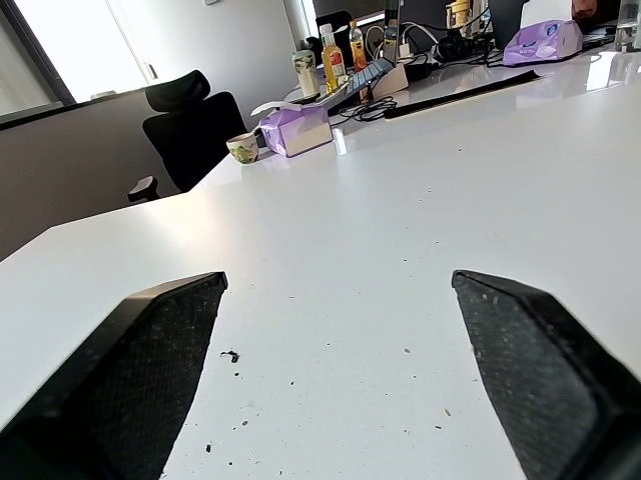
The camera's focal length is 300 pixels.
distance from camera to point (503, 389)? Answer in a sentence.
That's 72 millimeters.
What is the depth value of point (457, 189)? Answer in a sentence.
It's roughly 324 millimeters from the lens.
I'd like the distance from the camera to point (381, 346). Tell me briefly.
Estimated at 179 millimeters.
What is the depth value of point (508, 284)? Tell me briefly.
Around 75 millimeters.
